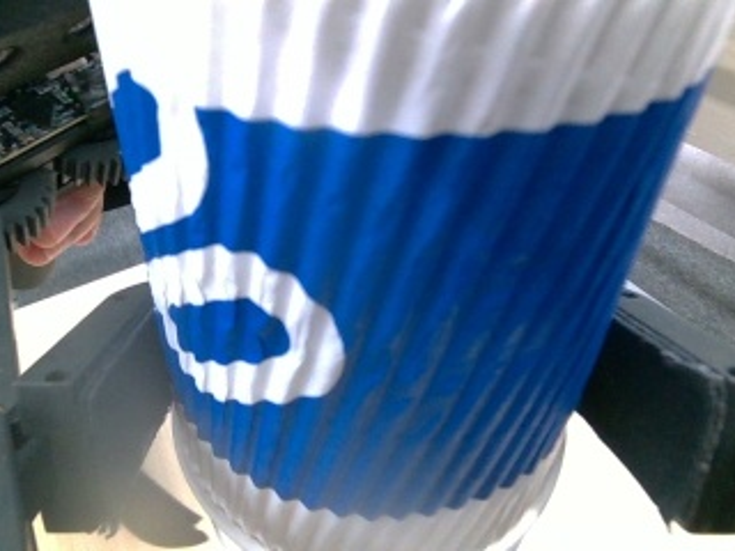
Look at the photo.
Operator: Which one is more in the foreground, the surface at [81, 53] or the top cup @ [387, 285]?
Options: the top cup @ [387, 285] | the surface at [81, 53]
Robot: the top cup @ [387, 285]
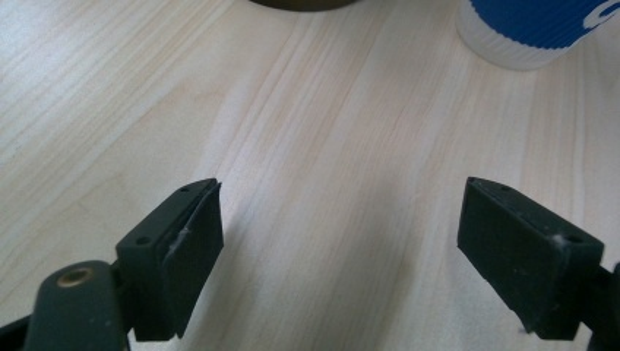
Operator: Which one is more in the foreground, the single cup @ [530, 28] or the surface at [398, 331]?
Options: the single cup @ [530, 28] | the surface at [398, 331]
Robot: the surface at [398, 331]
